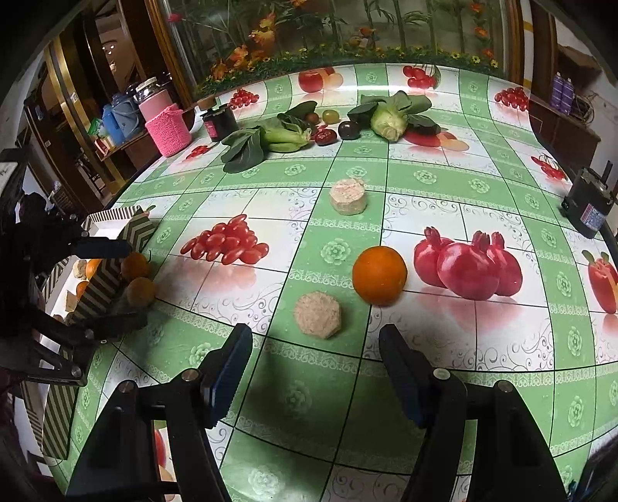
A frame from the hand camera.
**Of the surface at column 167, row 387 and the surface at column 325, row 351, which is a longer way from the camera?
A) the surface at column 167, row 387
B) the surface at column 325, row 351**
B

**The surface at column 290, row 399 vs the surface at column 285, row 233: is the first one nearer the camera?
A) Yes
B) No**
A

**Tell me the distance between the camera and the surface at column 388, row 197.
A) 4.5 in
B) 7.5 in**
B

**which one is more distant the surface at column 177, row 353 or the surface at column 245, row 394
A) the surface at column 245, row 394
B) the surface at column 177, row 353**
B

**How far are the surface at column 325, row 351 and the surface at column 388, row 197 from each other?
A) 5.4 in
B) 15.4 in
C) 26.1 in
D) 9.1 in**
A

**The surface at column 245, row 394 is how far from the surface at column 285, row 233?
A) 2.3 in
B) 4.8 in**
B

